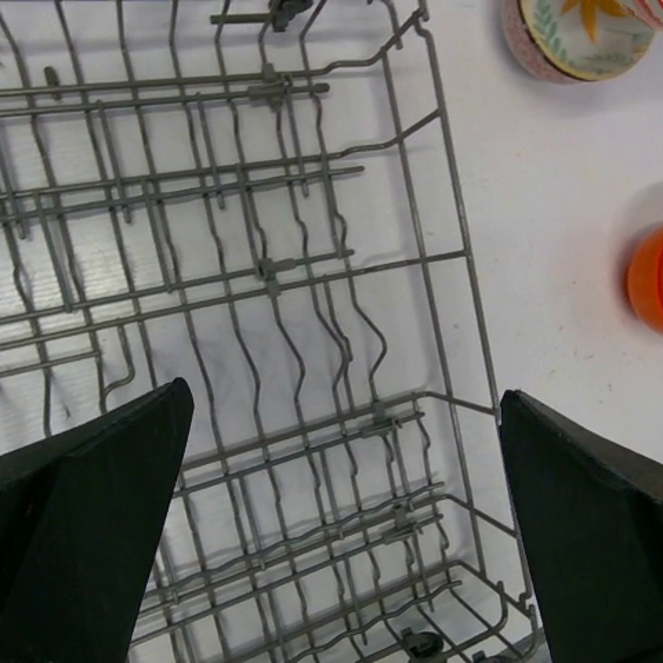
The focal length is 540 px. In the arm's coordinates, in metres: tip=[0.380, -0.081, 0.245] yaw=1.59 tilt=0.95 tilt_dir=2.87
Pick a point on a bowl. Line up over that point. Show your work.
Bowl: pixel (562, 40)
Where the gripper would land: (231, 364)
Error right in the image ≈ 0.245 m
Error up in the image ≈ 0.253 m
Image right, in the arm's axes = (cos(yaw), sin(yaw)) = (cos(1.59), sin(1.59)) = (-0.019, 1.000)
Image up, in the arm's axes = (-sin(yaw), cos(yaw)) = (-1.000, -0.019)
Move = error right × image right + error up × image up = 0.245 × (-0.019, 1.000) + 0.253 × (-1.000, -0.019) = (-0.258, 0.240) m
Goal = tip + move = (0.380, -0.081) + (-0.258, 0.240) = (0.122, 0.159) m
Length of the move = √((-0.258)² + 0.240²) = 0.352 m
Lined up to begin with (within 0.02 m)? 0.352 ≥ 0.02, so no
